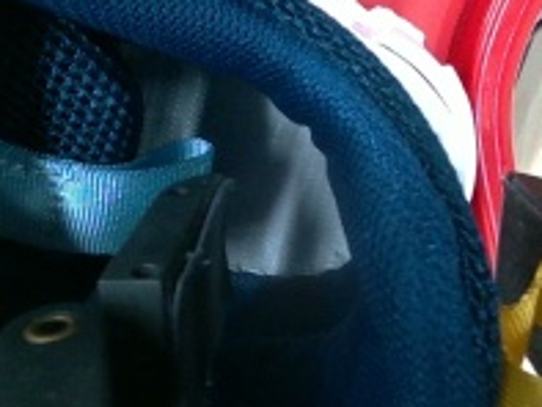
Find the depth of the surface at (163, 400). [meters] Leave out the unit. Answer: 0.076
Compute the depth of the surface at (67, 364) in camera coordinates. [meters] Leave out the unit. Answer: 0.065
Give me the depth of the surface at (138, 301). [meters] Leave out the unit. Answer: 0.072
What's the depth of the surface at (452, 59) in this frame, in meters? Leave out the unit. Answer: 0.156
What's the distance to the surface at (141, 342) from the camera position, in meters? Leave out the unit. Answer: 0.074
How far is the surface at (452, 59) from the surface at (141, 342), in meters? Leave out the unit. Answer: 0.118
